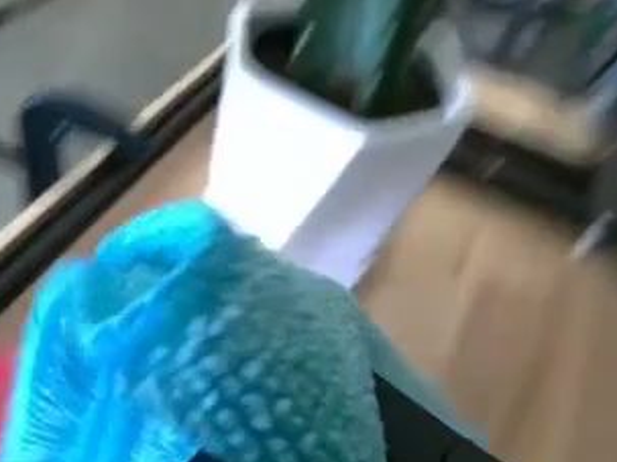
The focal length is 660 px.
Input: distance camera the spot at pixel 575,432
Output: approximately 38.1 centimetres
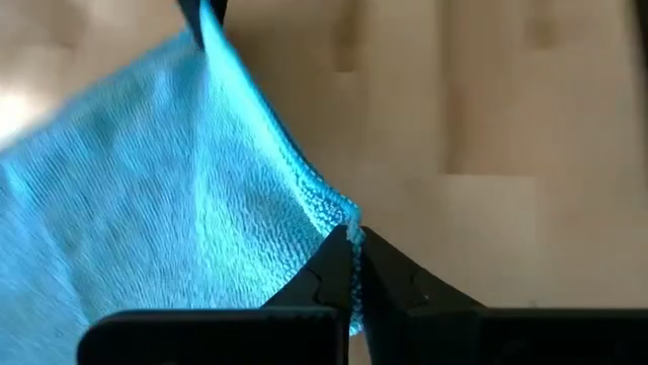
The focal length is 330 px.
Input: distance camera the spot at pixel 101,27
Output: approximately 20.6 centimetres
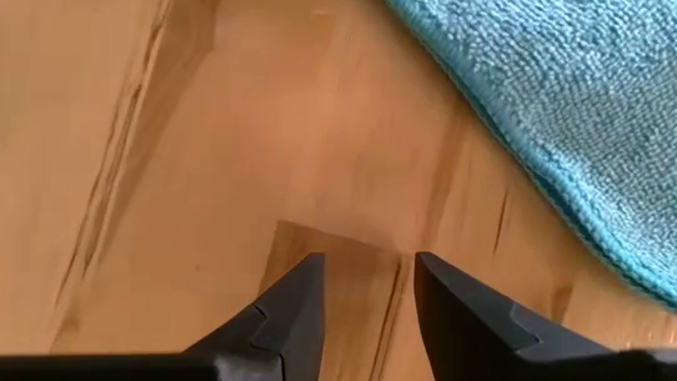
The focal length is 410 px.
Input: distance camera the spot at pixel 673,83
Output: approximately 11.5 centimetres
